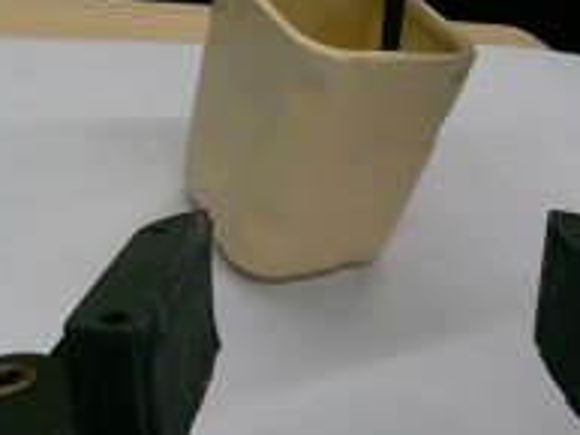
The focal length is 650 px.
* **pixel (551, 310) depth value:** 10 cm
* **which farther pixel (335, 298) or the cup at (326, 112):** Pixel (335, 298)
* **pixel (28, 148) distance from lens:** 31 cm
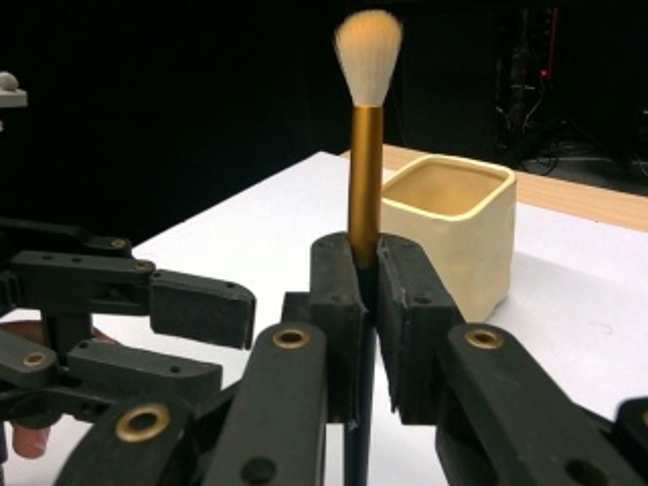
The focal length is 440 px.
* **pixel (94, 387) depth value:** 12 cm
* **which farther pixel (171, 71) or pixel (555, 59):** Pixel (555, 59)
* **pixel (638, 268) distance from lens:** 36 cm
